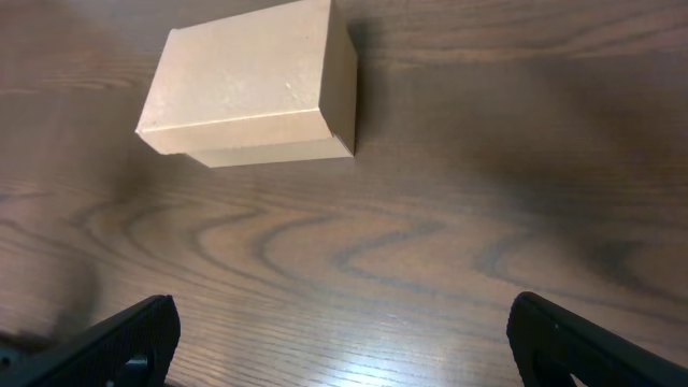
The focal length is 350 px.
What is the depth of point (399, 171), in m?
0.366
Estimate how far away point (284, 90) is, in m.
0.301
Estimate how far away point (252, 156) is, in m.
0.402
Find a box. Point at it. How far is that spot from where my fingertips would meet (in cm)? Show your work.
Where the fingertips would meet: at (340, 320), depth ≈ 9.5 cm
Box: at (252, 98), depth ≈ 31.0 cm
Ahead = object depth - fingertip depth = 31.0 - 9.5 = 21.5 cm
Right of the fingertips ≈ -7.9 cm
Down from the fingertips ≈ -11.8 cm
Distance = √(ahead² + right² + down²) = √(21.5² + (-7.9)² + (-11.8)²) = 25.8 cm
